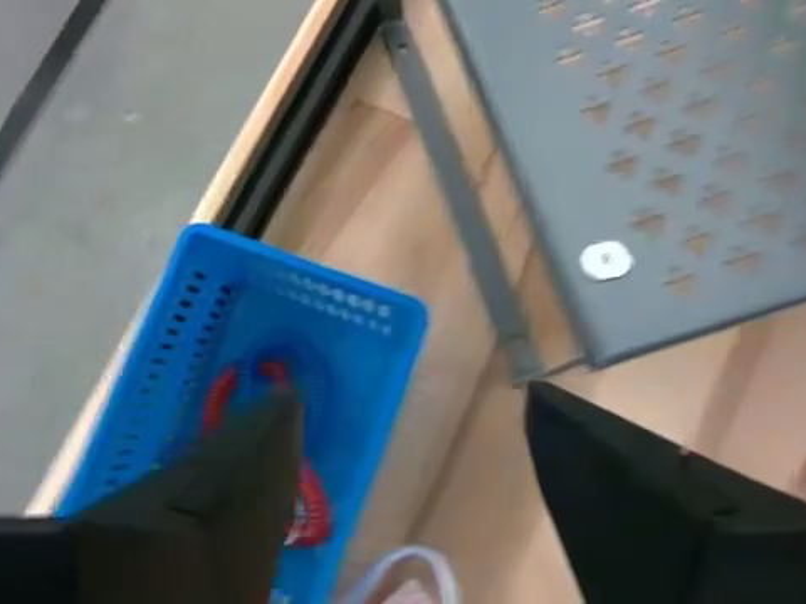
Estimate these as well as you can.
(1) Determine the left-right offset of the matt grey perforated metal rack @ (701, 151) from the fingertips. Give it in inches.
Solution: right by 3
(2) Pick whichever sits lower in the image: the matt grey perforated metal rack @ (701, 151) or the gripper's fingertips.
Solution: the gripper's fingertips
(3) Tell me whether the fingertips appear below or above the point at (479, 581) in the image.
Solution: above
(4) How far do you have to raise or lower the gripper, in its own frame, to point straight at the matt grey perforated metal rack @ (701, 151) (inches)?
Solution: up by 2
